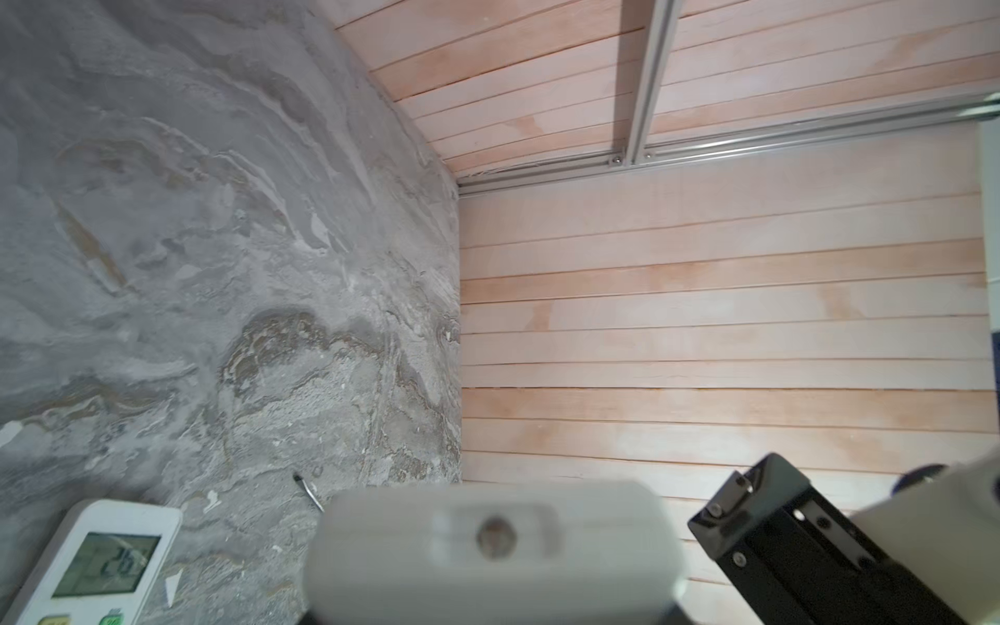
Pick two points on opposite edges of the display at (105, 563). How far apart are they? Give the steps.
Physical size: about 3.1 cm
Edge pixels: (104, 533), (107, 593)
Size in pixels = sqrt((107 - 104)^2 + (593 - 533)^2) = 60 px
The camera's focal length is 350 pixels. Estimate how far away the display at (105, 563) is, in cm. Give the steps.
Depth = focal length * physical size / size in pixels = 350 * 3.1 / 60 = 18.1 cm
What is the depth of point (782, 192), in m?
0.67
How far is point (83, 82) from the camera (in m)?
0.20
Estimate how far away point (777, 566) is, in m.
0.19
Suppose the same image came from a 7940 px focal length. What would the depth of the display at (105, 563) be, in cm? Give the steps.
Depth = focal length * physical size / size in pixels = 7940 * 3.1 / 60 = 410.2 cm
